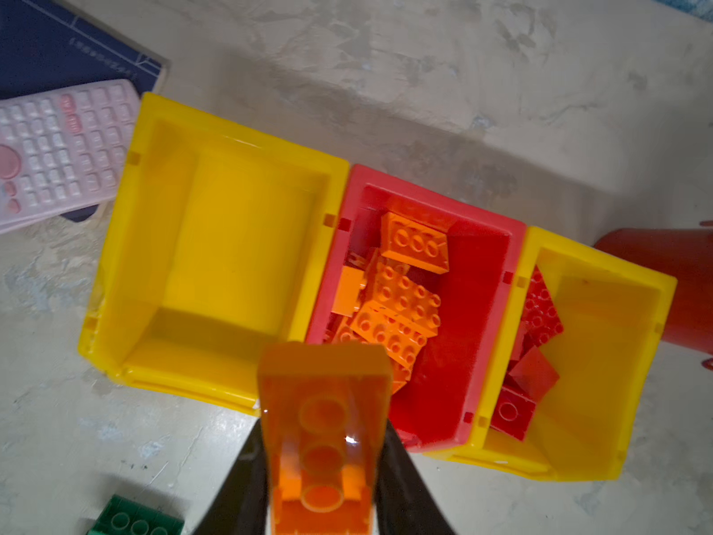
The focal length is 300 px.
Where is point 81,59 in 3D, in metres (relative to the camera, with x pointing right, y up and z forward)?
(-0.203, 0.144, 0.193)

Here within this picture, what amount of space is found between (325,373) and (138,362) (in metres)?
0.194

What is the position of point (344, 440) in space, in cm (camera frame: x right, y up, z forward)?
(-0.3, -4.0, 7.5)

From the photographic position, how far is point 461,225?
21.5 cm

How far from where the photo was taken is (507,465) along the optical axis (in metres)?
0.275

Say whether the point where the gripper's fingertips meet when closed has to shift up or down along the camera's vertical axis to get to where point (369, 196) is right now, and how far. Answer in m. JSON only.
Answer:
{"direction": "up", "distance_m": 0.093}

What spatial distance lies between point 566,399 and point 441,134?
0.238 metres

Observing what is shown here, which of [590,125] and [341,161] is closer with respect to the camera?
[341,161]

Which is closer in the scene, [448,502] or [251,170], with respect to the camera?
[251,170]

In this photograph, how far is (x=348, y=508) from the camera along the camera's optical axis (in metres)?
0.082

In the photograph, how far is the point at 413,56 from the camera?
10.29 inches

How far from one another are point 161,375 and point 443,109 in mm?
301

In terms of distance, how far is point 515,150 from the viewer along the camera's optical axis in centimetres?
29.1

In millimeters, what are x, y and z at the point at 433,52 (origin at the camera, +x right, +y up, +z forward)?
(65, 175, 265)

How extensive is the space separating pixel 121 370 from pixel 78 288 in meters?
0.085

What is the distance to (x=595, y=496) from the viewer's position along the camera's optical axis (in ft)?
1.139

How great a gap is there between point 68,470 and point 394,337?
287mm

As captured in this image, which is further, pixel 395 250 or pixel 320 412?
pixel 395 250

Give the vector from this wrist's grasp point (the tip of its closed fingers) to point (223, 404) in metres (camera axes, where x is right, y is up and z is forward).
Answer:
(-0.087, -0.047, 0.119)

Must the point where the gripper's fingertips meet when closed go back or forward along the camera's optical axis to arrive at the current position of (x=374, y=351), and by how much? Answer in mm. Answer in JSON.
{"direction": "back", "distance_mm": 19}

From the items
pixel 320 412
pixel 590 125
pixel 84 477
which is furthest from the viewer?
pixel 590 125

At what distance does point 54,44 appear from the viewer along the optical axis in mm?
188

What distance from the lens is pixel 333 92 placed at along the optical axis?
0.812 feet

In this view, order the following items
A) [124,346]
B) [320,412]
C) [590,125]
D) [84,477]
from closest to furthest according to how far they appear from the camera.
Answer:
[320,412], [124,346], [84,477], [590,125]

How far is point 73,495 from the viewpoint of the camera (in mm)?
226

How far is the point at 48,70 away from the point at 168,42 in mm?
86

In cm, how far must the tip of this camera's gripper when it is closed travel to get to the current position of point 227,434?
20.6
